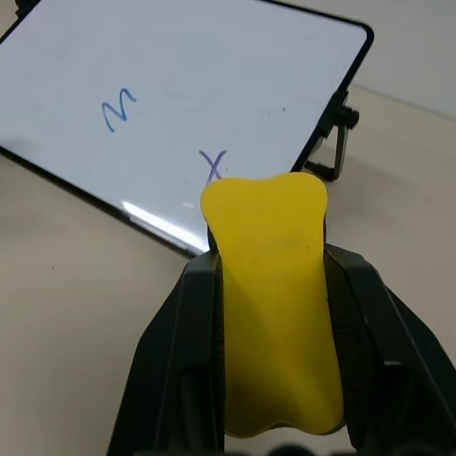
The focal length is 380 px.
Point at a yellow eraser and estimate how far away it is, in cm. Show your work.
Location: (274, 313)
Edge pixels: (262, 179), (281, 426)
Apparent size = √((281 − 262)² + (426 − 179)²) = 248 px
Physical size ≈ 6.1 cm
Distance = focal length × physical size ÷ apparent size = 380 × 6.1 ÷ 248 = 9.3 cm
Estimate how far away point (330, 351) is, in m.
0.084
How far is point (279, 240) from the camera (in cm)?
9.5
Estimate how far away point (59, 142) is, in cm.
26.3
